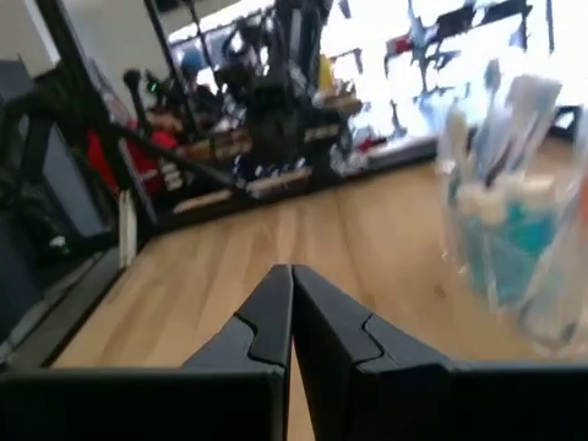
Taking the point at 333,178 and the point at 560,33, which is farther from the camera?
the point at 560,33

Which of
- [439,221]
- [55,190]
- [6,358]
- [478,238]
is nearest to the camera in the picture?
[478,238]

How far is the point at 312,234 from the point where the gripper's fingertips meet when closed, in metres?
0.475

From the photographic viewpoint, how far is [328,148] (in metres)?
0.729

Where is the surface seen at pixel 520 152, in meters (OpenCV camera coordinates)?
(0.189, -0.057, 0.351)

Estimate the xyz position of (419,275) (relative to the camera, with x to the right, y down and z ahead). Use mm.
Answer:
(129, 56, 428)

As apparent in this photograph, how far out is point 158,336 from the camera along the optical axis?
0.452 metres

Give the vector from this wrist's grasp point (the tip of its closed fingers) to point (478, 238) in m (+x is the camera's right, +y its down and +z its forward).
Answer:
(0.150, -0.003, 0.233)

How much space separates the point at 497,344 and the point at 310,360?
285mm

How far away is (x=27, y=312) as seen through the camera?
8.616 feet

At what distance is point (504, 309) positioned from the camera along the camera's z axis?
1.111 feet

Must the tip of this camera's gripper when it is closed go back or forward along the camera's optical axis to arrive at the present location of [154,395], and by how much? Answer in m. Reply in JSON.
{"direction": "back", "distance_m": 0.077}

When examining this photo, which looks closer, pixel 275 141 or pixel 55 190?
pixel 275 141

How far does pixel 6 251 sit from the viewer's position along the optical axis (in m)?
2.593

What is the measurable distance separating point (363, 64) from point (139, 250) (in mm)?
3676

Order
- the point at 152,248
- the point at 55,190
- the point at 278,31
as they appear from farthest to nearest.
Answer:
the point at 55,190 → the point at 152,248 → the point at 278,31

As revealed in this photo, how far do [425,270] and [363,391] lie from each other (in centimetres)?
39.5

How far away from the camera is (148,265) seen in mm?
656

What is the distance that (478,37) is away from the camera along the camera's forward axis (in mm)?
3591

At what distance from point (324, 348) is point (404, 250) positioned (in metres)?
0.420

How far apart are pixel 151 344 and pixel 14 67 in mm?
3639

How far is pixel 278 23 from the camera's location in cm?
65.9

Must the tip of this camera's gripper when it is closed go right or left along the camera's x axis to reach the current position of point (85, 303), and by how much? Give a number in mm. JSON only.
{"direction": "left", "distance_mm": 323}

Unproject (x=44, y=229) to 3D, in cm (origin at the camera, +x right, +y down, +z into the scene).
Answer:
(-52.3, 1.9, 79.2)

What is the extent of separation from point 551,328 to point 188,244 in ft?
1.780

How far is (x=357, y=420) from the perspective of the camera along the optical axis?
62 millimetres

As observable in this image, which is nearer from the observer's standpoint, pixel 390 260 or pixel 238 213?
pixel 390 260
